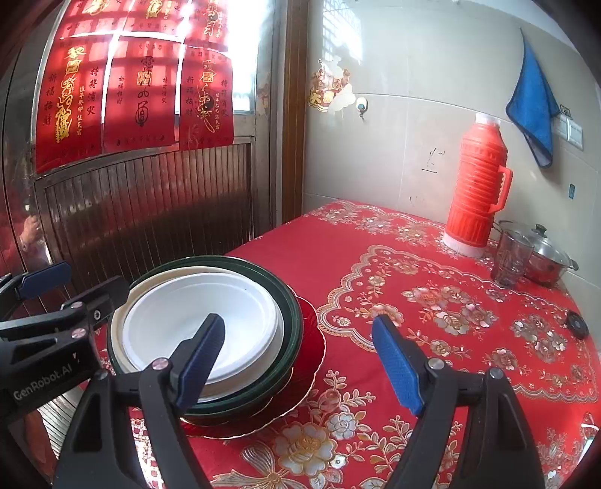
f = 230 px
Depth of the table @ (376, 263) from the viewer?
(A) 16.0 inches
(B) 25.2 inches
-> (A)
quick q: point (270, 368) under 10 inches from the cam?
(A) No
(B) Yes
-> (B)
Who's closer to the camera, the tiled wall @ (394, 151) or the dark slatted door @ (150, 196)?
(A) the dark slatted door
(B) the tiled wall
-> (A)
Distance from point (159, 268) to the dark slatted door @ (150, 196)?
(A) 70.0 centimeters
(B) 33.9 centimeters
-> (B)
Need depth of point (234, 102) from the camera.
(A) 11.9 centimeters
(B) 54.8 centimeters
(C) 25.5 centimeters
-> (B)
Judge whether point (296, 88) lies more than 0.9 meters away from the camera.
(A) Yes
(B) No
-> (B)
